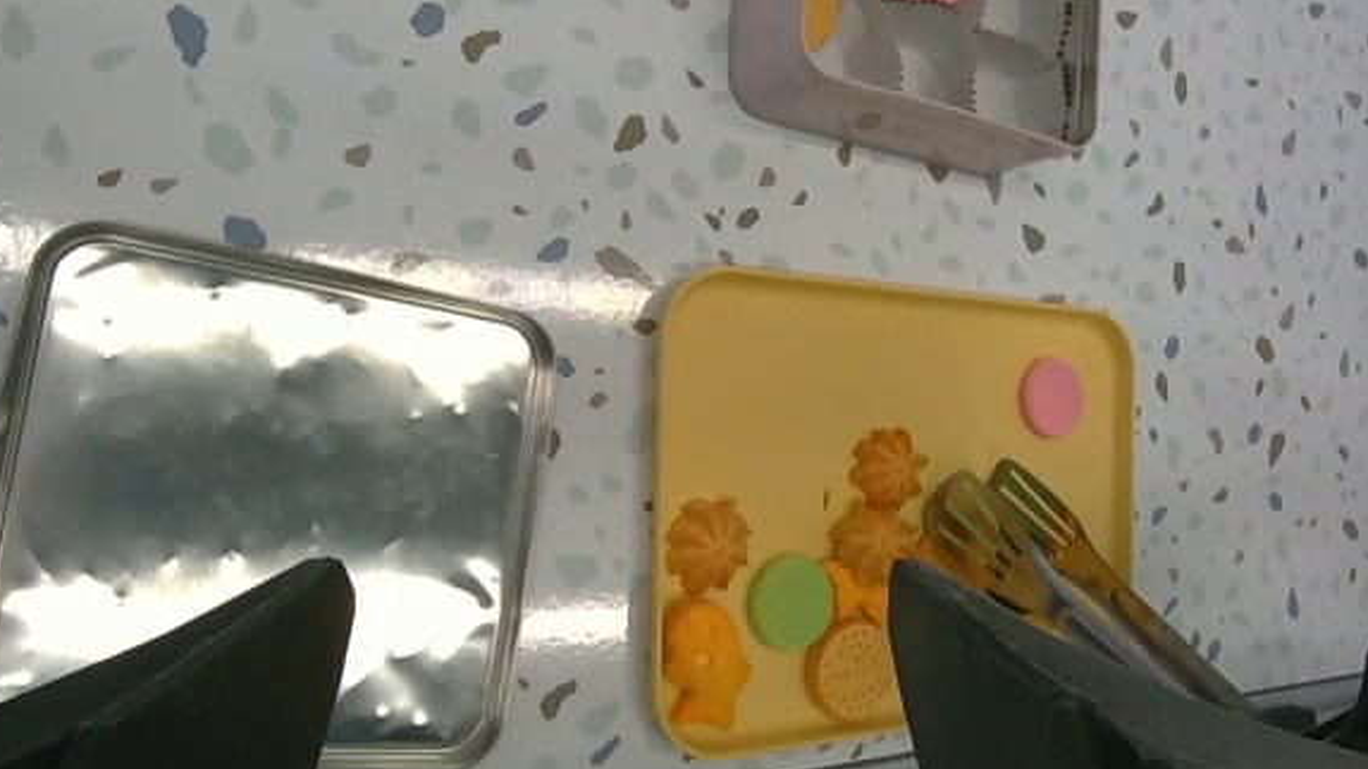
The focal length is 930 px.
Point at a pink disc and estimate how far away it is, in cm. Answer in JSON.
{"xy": [1051, 397], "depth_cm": 51.4}
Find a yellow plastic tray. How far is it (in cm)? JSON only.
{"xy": [781, 368], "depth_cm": 44.2}
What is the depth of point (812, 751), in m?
0.450
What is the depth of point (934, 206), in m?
0.488
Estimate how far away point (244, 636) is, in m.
0.108
